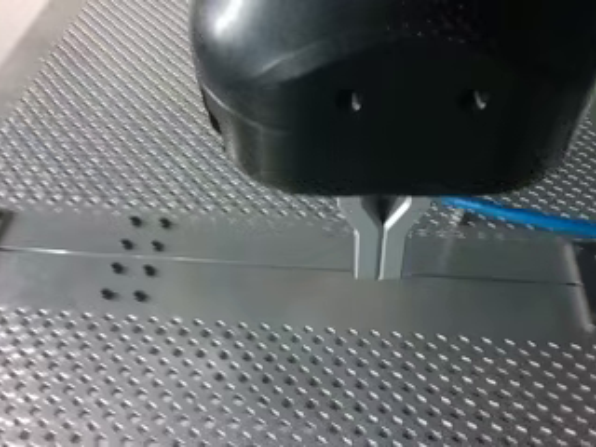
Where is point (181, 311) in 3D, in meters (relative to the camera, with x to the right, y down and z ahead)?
(-0.106, 0.081, 0.523)

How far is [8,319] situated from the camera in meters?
0.523

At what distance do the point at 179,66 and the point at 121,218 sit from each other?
274 millimetres

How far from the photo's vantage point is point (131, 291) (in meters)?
0.539

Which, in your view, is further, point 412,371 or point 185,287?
point 185,287

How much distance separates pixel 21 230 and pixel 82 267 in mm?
86

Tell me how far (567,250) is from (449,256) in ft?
0.397

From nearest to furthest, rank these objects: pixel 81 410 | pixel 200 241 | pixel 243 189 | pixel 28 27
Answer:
1. pixel 81 410
2. pixel 200 241
3. pixel 243 189
4. pixel 28 27

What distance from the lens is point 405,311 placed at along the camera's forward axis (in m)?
0.518

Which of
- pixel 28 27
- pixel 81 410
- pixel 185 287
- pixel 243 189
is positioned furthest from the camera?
pixel 28 27

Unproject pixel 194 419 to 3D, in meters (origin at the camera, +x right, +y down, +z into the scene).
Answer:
(-0.082, 0.157, 0.456)

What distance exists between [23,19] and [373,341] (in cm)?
71.2

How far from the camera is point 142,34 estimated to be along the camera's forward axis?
82.9cm

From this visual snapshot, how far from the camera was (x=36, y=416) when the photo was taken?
1.516ft

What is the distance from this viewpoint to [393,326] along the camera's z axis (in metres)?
0.507

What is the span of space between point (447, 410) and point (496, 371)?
59 mm

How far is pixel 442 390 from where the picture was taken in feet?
1.529

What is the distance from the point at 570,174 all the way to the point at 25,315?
58.1 cm

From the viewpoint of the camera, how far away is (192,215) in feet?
1.974

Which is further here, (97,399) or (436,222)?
(436,222)

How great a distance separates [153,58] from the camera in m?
0.790

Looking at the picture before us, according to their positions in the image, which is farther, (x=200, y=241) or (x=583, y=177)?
(x=583, y=177)

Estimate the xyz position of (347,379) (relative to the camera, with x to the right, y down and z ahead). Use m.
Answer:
(0.042, 0.132, 0.475)
